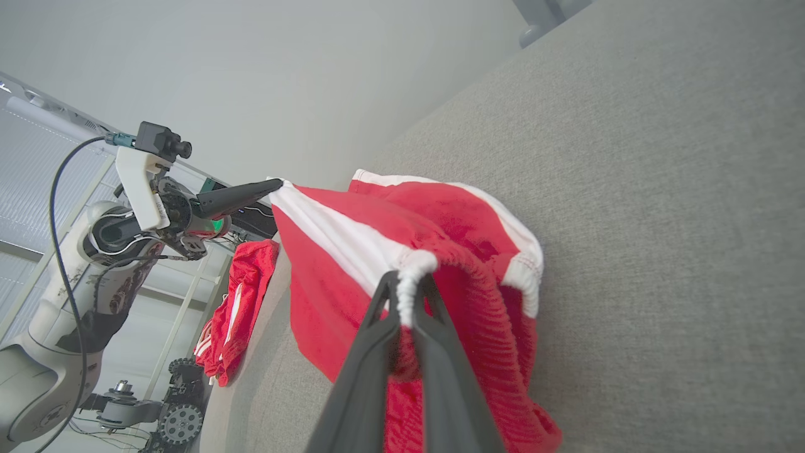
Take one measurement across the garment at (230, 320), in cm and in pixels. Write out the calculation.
Physical size ≈ 21.6 cm
Endpoints: (209, 376), (262, 240)
Size in pixels = sqrt((262 - 209)^2 + (376 - 240)^2) = 146 px
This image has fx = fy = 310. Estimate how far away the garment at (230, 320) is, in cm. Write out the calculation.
Depth = focal length * physical size / size in pixels = 310 * 21.6 / 146 = 45.9 cm
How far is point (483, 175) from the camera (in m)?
0.236
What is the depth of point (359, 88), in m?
0.642
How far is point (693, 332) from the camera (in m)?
0.109
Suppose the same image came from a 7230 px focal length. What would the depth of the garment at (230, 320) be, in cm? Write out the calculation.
Depth = focal length * physical size / size in pixels = 7230 * 21.6 / 146 = 1069.6 cm
